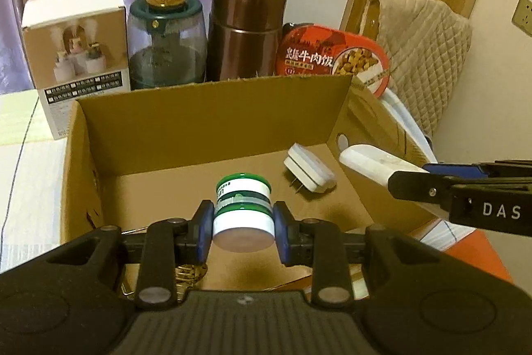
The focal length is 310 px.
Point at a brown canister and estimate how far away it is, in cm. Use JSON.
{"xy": [247, 14], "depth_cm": 38.8}
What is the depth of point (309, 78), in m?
0.348
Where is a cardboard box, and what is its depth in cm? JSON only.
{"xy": [73, 28], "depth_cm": 30.0}
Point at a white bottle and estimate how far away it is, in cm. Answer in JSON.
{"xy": [64, 71], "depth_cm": 32.8}
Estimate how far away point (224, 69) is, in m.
0.451
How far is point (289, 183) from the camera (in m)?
0.390
